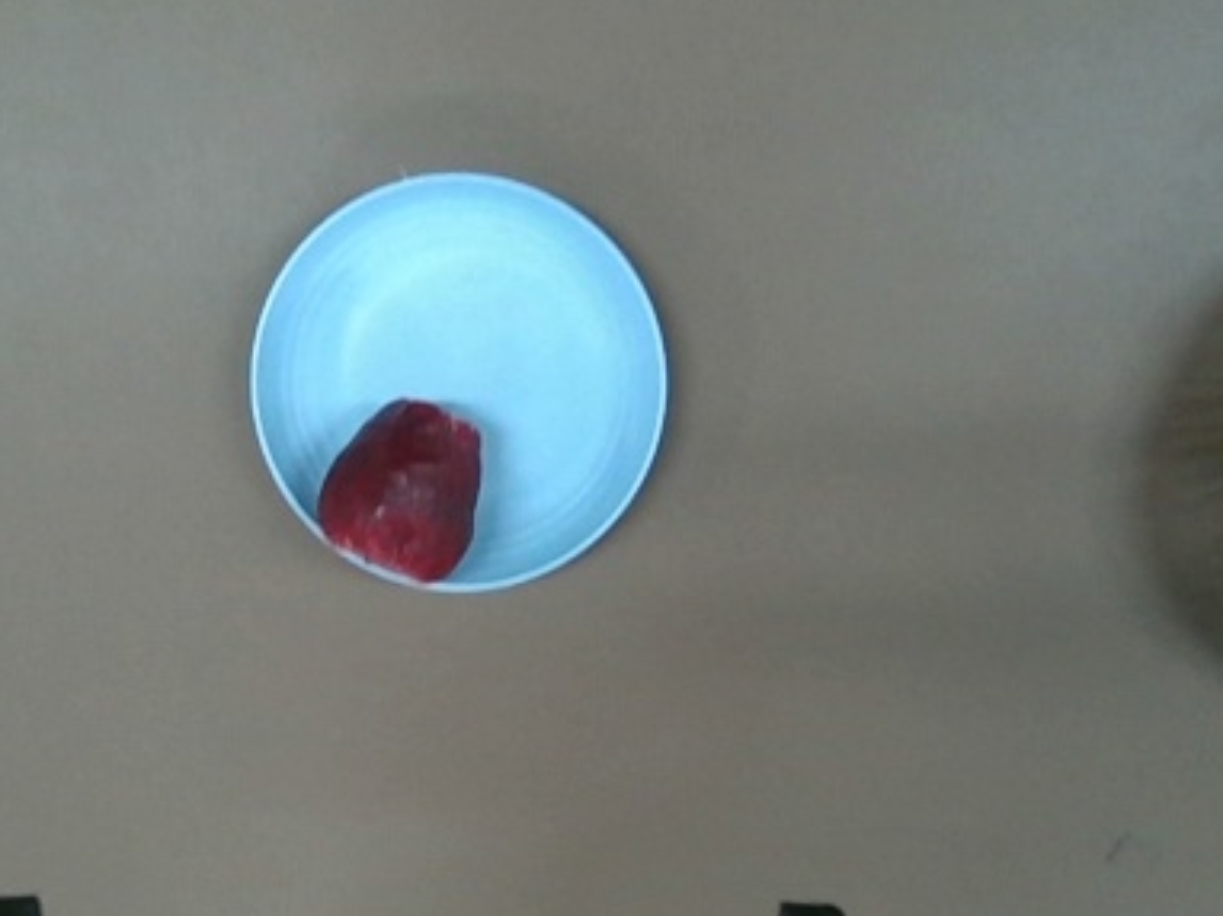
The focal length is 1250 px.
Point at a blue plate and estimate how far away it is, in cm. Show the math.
Position in the image: (526, 302)
Edges: (273, 286), (647, 468)
Apparent size = √((647 − 273)² + (468 − 286)²) = 416 px
Actual size ≈ 20.0 cm
Distance from the camera = focal length × actual size ÷ apparent size = 1250 × 20.0 ÷ 416 = 60.1 cm
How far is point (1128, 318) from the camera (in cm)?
59.9
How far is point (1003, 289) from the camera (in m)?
0.599
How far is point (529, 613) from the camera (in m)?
0.638
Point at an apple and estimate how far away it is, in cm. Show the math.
Position in the image: (404, 491)
Edges: (375, 569), (437, 405)
Apparent size = √((437 − 375)² + (569 − 405)²) = 175 px
Actual size ≈ 8.3 cm
Distance from the camera = focal length × actual size ÷ apparent size = 1250 × 8.3 ÷ 175 = 59.3 cm
